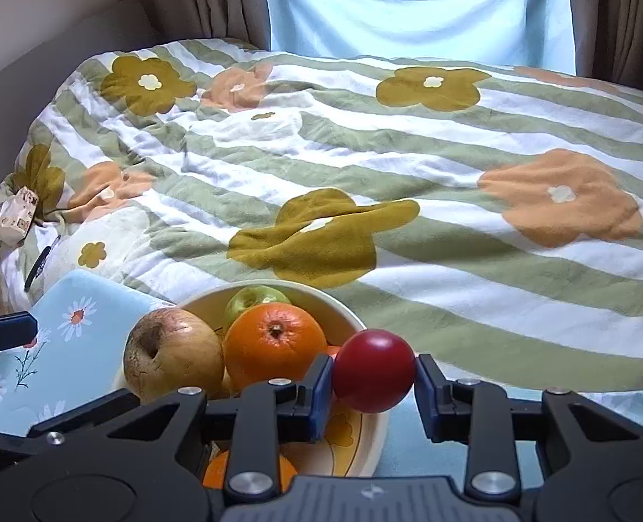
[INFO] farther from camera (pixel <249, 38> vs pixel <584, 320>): pixel <249, 38>
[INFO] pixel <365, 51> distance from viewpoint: 1.386 metres
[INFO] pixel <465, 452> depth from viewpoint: 0.221 metres
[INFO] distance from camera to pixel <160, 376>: 0.234 metres
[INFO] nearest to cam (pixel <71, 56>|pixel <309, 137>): pixel <309, 137>
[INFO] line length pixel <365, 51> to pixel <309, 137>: 0.737 metres
